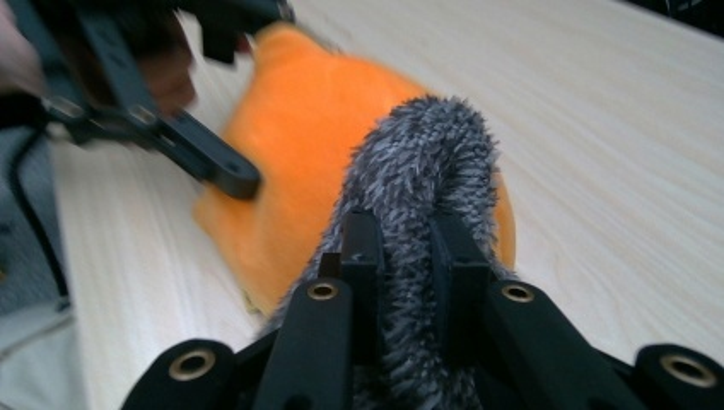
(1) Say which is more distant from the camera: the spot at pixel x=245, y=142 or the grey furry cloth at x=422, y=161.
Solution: The spot at pixel x=245, y=142
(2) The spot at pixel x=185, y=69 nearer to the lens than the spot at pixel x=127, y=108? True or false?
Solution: False
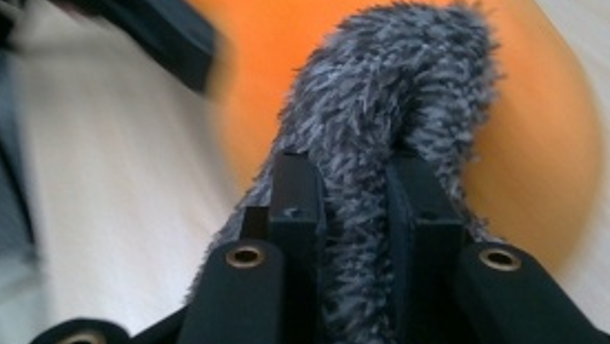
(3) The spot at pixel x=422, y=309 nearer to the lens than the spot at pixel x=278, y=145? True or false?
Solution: True
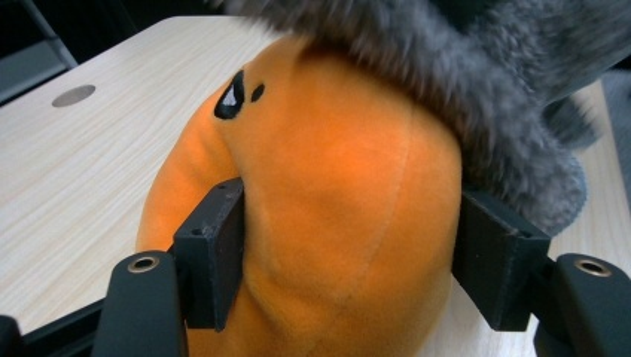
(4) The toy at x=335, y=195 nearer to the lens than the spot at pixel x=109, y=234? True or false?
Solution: True
